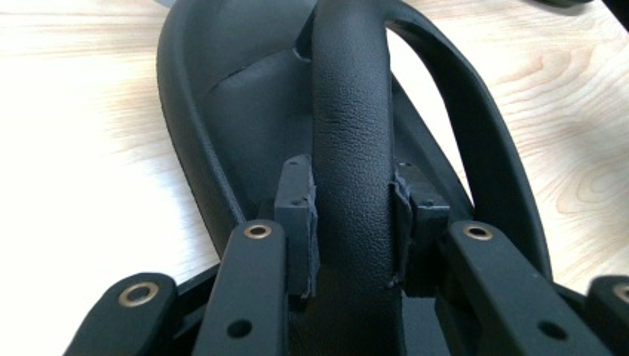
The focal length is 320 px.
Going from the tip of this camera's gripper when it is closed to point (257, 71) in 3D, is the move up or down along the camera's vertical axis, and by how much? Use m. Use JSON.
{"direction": "up", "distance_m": 0.047}

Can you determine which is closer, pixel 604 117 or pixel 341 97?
pixel 341 97

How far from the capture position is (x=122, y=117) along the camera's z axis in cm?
16.5

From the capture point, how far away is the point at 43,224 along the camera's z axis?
0.137 m

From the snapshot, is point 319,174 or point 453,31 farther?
point 453,31

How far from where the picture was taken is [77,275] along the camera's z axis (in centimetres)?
13.4

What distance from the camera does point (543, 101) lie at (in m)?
0.288

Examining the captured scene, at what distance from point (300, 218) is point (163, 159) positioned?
0.116m

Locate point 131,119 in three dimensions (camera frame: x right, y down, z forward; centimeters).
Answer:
(-9.5, -3.1, 16.7)

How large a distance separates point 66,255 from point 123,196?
0.033 m

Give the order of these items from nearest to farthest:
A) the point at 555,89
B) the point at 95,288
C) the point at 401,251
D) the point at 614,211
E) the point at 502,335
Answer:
the point at 502,335
the point at 401,251
the point at 95,288
the point at 614,211
the point at 555,89

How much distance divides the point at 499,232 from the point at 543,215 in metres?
0.203

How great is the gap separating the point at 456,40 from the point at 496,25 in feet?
0.220

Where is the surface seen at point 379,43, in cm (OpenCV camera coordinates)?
(2.0, -4.1, 9.8)

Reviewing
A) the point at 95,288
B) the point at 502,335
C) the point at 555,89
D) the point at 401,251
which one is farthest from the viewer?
the point at 555,89

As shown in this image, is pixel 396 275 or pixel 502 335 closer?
pixel 502 335

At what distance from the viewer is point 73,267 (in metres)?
0.135

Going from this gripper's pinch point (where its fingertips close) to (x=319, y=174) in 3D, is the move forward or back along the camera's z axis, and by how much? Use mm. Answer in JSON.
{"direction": "back", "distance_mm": 18}

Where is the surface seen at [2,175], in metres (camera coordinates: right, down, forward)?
(-0.136, -0.001, 0.140)

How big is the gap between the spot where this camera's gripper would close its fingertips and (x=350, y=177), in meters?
0.020

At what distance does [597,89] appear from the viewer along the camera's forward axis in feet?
1.064

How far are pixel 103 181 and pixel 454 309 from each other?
0.511 feet

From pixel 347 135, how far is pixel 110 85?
0.480ft

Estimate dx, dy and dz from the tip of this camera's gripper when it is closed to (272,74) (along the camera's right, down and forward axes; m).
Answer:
(-0.029, -0.048, 0.031)

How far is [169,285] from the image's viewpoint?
6.1 centimetres

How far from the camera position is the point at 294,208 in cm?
7.7

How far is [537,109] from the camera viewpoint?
281 millimetres
